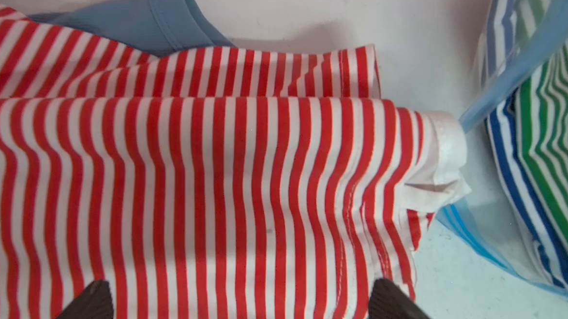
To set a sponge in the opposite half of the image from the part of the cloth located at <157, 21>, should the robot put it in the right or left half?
Right.
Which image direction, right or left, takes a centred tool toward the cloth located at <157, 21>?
Left.
